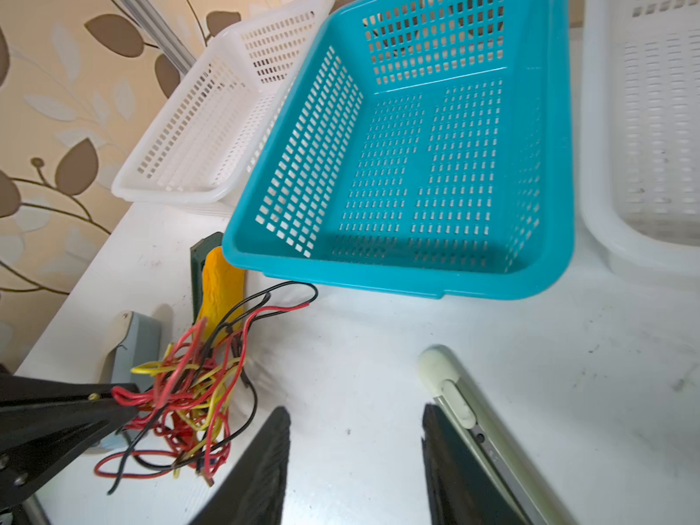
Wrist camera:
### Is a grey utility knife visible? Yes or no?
Yes.

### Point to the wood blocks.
I don't see the wood blocks anywhere in the frame.

